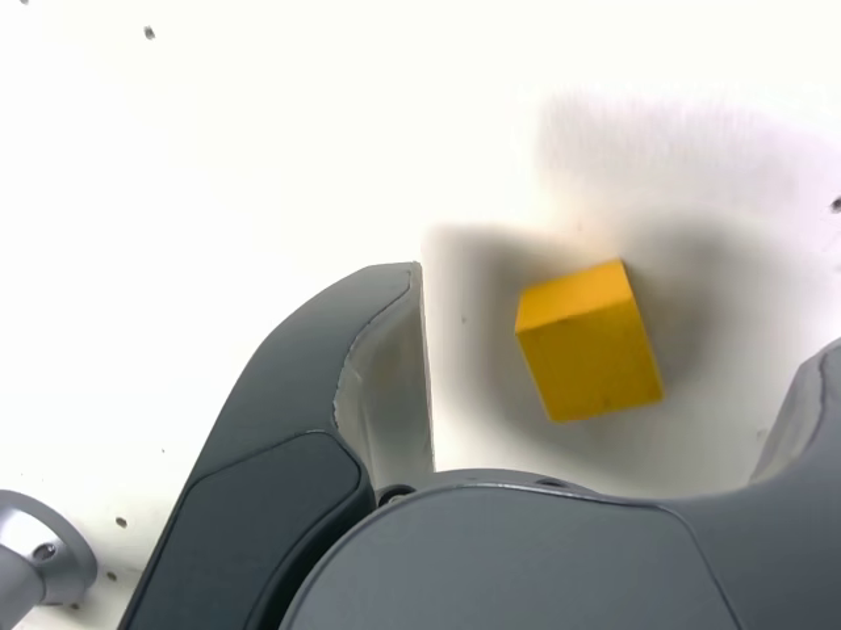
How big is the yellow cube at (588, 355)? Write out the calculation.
Real span ≈ 5.3 cm
Endpoints: (564, 277), (606, 413)
Apparent span = √((606 − 564)² + (413 − 277)²) = 142 px
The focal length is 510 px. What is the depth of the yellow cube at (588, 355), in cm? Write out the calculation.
Distance from the camera = focal length × real span ÷ apparent span = 510 × 5.3 ÷ 142 = 19.0 cm
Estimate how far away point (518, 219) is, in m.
0.201
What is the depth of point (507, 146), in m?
0.190
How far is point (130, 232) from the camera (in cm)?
24.5
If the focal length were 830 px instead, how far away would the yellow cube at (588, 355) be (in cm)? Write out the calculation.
Distance from the camera = focal length × real span ÷ apparent span = 830 × 5.3 ÷ 142 = 31.0 cm
